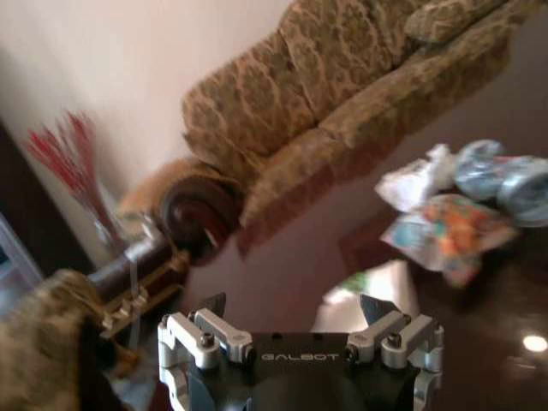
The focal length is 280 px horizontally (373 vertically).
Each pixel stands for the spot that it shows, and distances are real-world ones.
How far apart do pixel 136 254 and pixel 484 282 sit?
1383 millimetres

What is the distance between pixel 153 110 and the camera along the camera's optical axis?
76.04 inches

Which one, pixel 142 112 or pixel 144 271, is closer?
pixel 144 271

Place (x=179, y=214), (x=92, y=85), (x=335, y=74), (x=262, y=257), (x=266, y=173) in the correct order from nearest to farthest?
(x=262, y=257) < (x=179, y=214) < (x=266, y=173) < (x=335, y=74) < (x=92, y=85)

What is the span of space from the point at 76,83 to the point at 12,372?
5.342ft

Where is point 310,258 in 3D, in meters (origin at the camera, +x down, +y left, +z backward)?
(0.063, -0.058, -0.481)

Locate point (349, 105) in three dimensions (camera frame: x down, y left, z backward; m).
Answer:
(-0.407, -0.380, -1.453)

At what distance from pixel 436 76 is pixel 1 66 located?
2.565 meters

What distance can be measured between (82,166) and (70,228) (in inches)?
17.45

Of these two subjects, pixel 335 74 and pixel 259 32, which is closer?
pixel 335 74

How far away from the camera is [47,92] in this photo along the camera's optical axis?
186.6 cm

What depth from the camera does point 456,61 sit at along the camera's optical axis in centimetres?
112.0

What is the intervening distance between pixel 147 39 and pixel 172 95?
301mm

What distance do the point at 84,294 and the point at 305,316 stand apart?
0.816 meters

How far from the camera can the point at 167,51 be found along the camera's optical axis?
1.865m

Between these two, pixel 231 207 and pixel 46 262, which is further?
pixel 46 262

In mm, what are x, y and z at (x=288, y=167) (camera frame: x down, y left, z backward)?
(-140, -53, -1236)

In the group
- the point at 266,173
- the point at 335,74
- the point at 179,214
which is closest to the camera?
the point at 179,214

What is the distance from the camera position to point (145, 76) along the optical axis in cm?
188.6

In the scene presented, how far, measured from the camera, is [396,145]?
24.76 inches

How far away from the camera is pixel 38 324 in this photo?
0.755 m

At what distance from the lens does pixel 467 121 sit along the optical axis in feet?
1.720

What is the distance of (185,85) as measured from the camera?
1.912m
